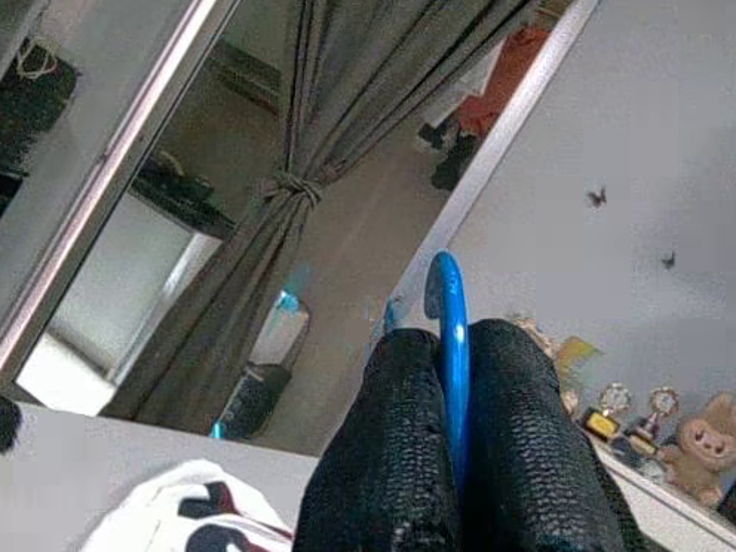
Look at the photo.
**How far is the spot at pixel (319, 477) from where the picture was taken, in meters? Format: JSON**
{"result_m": 0.065}

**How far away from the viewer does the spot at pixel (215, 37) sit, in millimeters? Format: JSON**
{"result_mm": 1741}

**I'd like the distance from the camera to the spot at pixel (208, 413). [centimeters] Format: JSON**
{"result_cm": 142.2}

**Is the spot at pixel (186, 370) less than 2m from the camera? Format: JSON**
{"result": true}

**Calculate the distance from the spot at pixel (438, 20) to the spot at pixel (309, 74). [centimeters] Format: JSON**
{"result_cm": 33.6}

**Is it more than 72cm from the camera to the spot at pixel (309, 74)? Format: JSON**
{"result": true}

